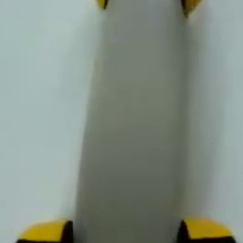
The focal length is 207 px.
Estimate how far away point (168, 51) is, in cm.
11.8
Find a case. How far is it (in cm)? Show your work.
Pixel: (131, 133)
Edges: (85, 122), (185, 132)
Size in pixels = √((185 − 85)² + (132 − 122)²) = 100 px
Physical size ≈ 5.5 cm
Distance = focal length × physical size / size in pixels = 207 × 5.5 / 100 = 11.4 cm
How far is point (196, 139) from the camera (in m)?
0.134
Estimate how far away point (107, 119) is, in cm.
10.8
